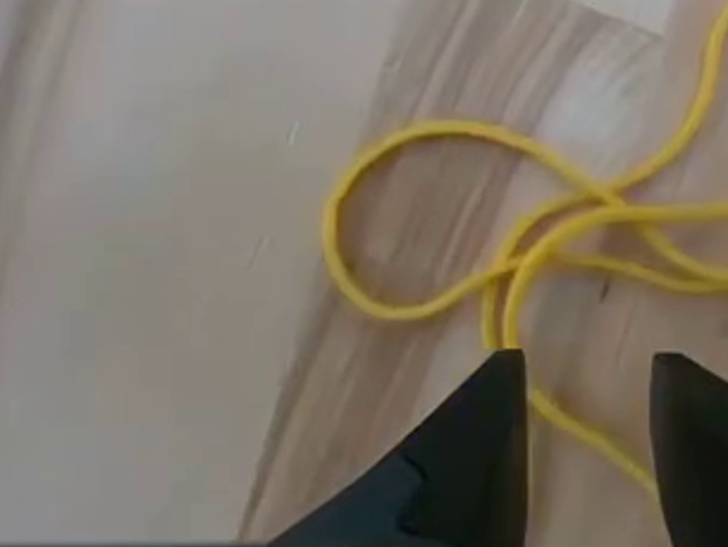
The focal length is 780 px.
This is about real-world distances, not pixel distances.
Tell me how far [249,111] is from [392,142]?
0.076 ft

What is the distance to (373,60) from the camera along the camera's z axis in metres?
0.127

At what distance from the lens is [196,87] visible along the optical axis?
13.0 cm

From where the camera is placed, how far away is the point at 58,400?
0.135 m

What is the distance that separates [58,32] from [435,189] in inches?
2.51

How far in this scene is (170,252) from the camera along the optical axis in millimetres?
132

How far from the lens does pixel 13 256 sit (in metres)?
0.135

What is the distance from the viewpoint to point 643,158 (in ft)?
0.403

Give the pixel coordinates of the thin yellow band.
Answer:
[710,206]

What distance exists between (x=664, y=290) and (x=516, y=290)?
0.083 ft

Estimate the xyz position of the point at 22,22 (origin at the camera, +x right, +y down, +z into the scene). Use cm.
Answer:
(-5.2, -3.9, 13.2)

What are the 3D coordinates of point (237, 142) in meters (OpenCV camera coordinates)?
(-0.019, -0.021, 0.130)

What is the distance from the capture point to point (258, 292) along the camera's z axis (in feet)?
0.430

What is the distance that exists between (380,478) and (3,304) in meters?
0.087

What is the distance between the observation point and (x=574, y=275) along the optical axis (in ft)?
0.411
